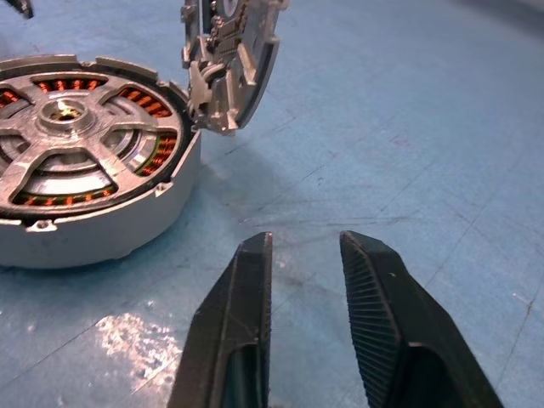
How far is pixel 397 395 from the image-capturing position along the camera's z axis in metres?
0.064

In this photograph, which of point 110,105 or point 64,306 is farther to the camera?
point 110,105

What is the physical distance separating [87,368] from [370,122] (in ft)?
0.635

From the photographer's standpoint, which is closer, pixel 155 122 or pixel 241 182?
pixel 155 122

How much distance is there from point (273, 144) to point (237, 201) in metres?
0.046

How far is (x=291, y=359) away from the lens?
4.49 inches

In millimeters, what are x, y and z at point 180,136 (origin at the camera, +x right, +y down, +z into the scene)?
(-36, -28, 135)

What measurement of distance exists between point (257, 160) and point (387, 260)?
108 millimetres

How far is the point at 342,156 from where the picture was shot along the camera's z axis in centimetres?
18.7

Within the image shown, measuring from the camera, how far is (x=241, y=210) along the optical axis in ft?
0.500

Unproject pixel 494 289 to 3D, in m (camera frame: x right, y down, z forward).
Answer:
(0.101, 0.038, 0.148)

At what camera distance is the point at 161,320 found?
0.383 ft

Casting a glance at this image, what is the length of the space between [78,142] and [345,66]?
20.3cm

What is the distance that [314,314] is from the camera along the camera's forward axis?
0.412ft

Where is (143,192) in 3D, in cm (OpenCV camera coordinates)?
(-4.4, -0.4, 11.7)

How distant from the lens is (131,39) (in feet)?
0.755

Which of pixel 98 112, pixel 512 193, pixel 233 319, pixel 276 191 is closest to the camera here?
pixel 233 319

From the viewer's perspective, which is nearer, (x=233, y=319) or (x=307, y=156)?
(x=233, y=319)

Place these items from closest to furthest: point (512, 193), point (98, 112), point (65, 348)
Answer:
1. point (65, 348)
2. point (98, 112)
3. point (512, 193)

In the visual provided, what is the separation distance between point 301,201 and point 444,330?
10.3cm

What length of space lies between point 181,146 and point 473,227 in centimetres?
14.9

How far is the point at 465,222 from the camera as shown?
0.561ft

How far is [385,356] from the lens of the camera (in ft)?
0.212
